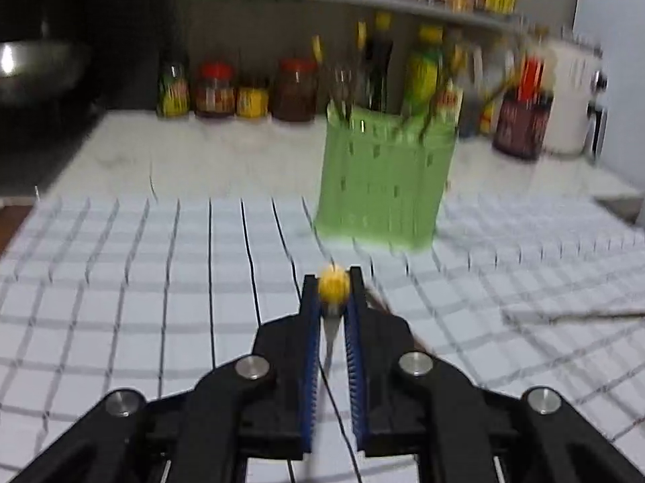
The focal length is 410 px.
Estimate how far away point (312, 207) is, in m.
0.523
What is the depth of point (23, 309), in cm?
27.2
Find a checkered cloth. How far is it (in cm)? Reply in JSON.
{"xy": [139, 293], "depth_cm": 32.4}
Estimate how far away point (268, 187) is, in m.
0.568
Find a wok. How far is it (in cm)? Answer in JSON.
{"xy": [54, 66], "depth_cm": 54.0}
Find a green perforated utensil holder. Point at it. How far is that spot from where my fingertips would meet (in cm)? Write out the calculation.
Where the fingertips would meet: pixel (326, 295), depth ≈ 13.1 cm
Green perforated utensil holder: pixel (382, 175), depth ≈ 42.9 cm
Forward = object depth - fingertip depth = 42.9 - 13.1 = 29.8 cm
Right of the fingertips ≈ 5.8 cm
Down from the fingertips ≈ -4.7 cm
Total distance = √(forward² + right² + down²) = √(29.8² + 5.8² + (-4.7)²) = 30.7 cm
